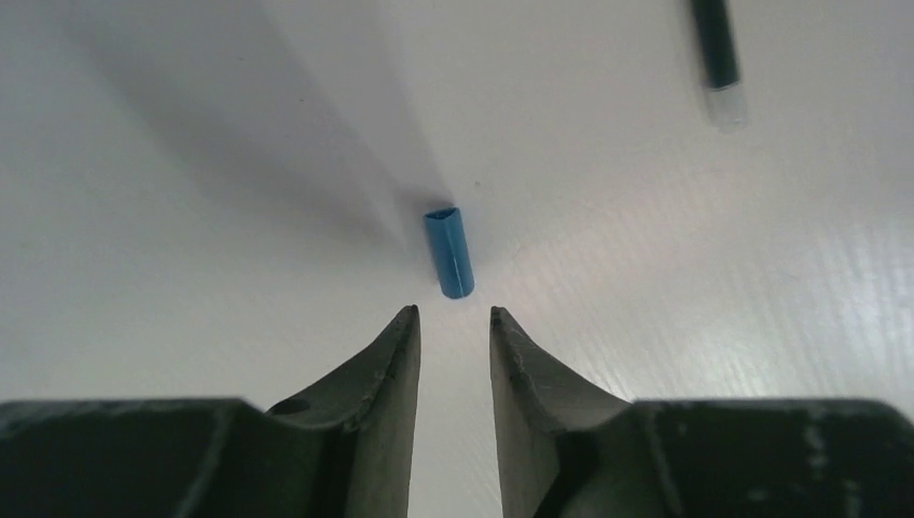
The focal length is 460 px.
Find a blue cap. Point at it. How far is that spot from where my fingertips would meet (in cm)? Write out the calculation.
Where the fingertips would meet: pixel (454, 316), depth ≈ 14.9 cm
Blue cap: pixel (442, 220), depth ≈ 15.6 cm
Forward = object depth − fingertip depth = 15.6 − 14.9 = 0.7 cm
Right of the fingertips ≈ -0.4 cm
Down from the fingertips ≈ -3.1 cm
Straight-line distance = √(forward² + right² + down²) = √(0.7² + (-0.4)² + (-3.1)²) = 3.2 cm
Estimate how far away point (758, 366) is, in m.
0.19
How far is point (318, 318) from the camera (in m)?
0.17
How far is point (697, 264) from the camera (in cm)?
17.4
